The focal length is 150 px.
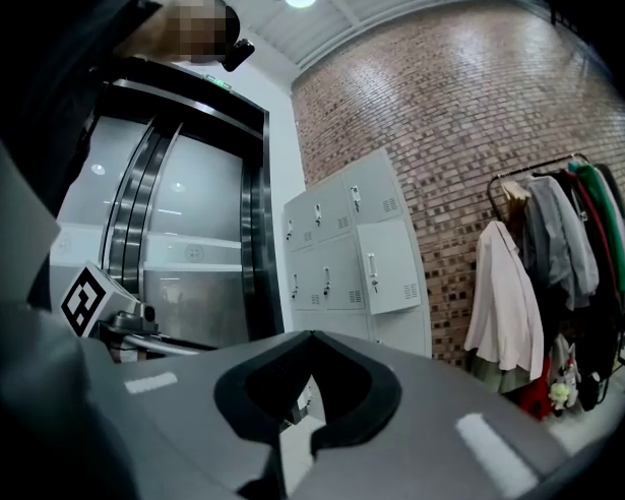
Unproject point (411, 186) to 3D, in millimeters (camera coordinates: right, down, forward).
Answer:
(771, -502, 1035)

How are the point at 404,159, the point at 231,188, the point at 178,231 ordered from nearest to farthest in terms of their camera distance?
the point at 178,231 < the point at 404,159 < the point at 231,188

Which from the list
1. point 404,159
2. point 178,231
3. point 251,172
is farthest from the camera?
point 251,172

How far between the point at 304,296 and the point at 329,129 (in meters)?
1.925

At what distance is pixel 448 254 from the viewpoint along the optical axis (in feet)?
2.758

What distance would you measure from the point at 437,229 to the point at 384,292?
704 millimetres

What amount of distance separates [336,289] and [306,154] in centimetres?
174.4

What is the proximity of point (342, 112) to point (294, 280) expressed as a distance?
2042 millimetres

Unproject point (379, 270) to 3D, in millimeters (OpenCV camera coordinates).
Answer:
(303, 94, 657)

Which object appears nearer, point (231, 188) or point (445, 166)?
point (445, 166)

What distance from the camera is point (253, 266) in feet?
4.000

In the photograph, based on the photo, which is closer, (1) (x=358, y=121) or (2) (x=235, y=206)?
(2) (x=235, y=206)

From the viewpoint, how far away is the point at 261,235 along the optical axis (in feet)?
3.906

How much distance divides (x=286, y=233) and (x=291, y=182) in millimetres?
644

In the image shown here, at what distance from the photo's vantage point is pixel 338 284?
90.2 centimetres

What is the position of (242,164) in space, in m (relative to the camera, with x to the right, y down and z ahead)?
(-0.722, -0.888, 1.392)

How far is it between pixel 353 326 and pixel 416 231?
0.808 metres

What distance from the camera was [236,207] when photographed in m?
1.244

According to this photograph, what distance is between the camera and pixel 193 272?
0.873 metres

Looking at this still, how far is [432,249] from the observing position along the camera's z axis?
3.008ft

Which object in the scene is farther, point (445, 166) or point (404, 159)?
point (404, 159)

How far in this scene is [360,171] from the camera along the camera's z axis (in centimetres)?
87.7

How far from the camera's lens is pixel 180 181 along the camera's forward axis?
2.999 feet
